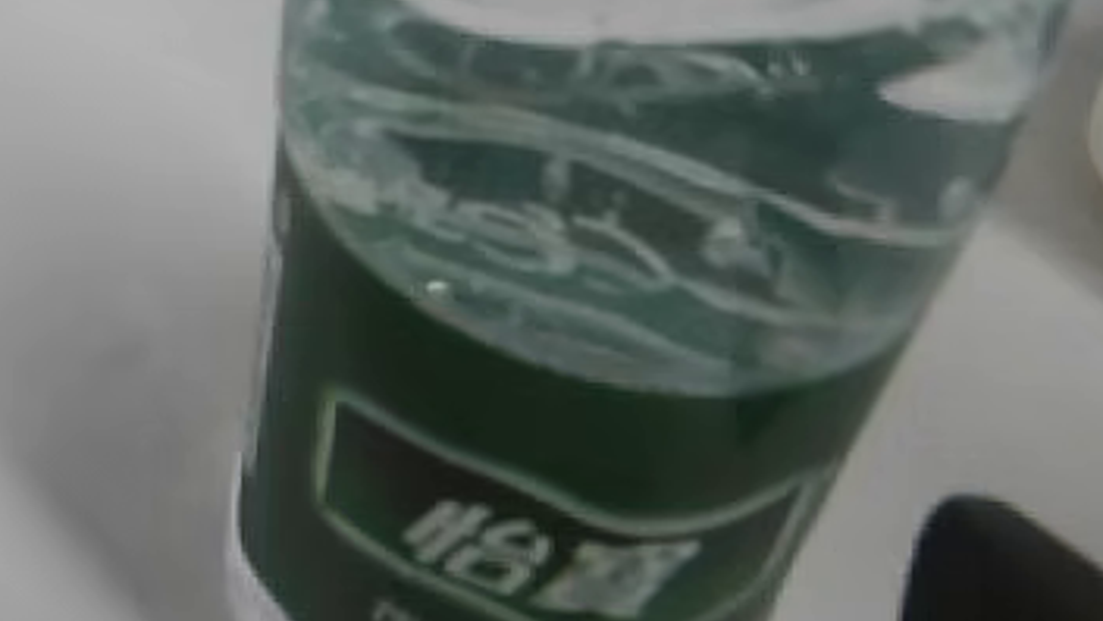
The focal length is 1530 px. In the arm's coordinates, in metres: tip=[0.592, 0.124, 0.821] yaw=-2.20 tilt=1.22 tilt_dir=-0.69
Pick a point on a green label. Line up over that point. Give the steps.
Green label: pixel (540, 559)
Going straight down, the gripper lands at: (372, 572)
Error right in the image ≈ 0.012 m
Error up in the image ≈ -0.003 m
Image right, in the arm's axes = (cos(yaw), sin(yaw)) = (cos(-2.20), sin(-2.20)) = (-0.589, -0.808)
Image up, in the arm's axes = (-sin(yaw), cos(yaw)) = (0.808, -0.589)
Move = error right × image right + error up × image up = 0.012 × (-0.589, -0.808) + (-0.003) × (0.808, -0.589) = (-0.009, -0.008) m
New position = tip + move = (0.592, 0.124) + (-0.009, -0.008) = (0.583, 0.116) m
Length of the move = √((-0.009)² + (-0.008)²) = 0.012 m
Lined up already (within 0.02 m)? 0.012 < 0.02, so yes
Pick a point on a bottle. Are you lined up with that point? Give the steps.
Bottle: pixel (512, 246)
Going straight down, the gripper lands at: (372, 572)
Error right in the image ≈ 0.004 m
Error up in the image ≈ 0.005 m
Image right, in the arm's axes = (cos(yaw), sin(yaw)) = (cos(-2.20), sin(-2.20)) = (-0.589, -0.808)
Image up, in the arm's axes = (-sin(yaw), cos(yaw)) = (0.808, -0.589)
Move = error right × image right + error up × image up = 0.004 × (-0.589, -0.808) + 0.005 × (0.808, -0.589) = (0.002, -0.006) m
New position = tip + move = (0.592, 0.124) + (0.002, -0.006) = (0.594, 0.118) m
Length of the move = √(0.002² + (-0.006)²) = 0.006 m
Lined up (within 0.02 m)? 0.006 < 0.02, so yes
